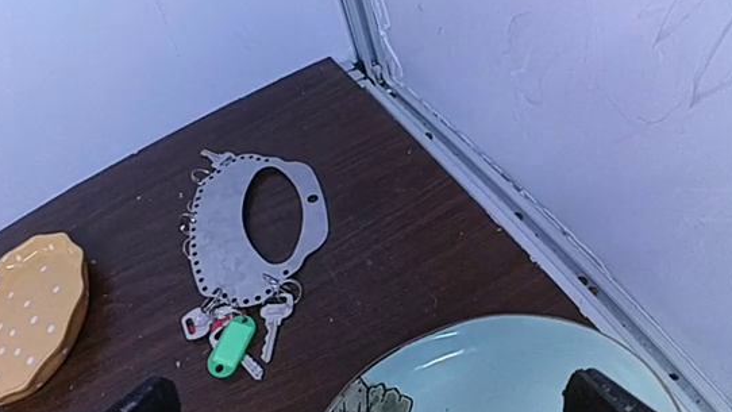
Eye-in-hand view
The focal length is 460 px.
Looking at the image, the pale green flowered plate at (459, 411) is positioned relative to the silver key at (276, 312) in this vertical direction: down.
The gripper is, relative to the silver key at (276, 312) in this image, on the right.
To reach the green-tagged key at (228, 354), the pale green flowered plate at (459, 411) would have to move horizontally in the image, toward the left.
